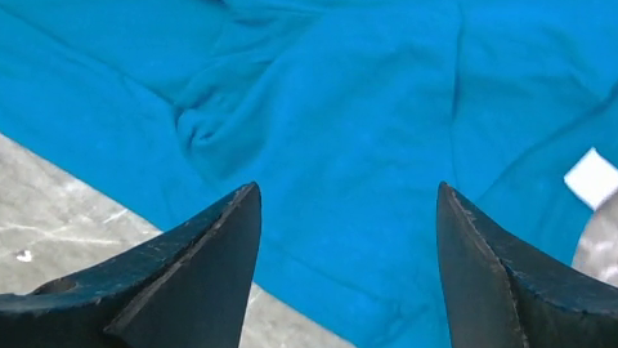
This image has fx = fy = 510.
Q1. Is the right half of the image free of the small white neck tag at pixel x=592, y=179?
A1. no

Q2. If this photo were flipped vertically, which side would the teal cloth at pixel x=183, y=16 be on, left or right?
A2. left

Q3. Which half of the photo would a careless crop have to discard to lose the small white neck tag at pixel x=592, y=179, left or right?
A3. right

Q4. If this photo were printed across a two-page spread, which page would the teal cloth at pixel x=183, y=16 be on, left or right?
A4. left

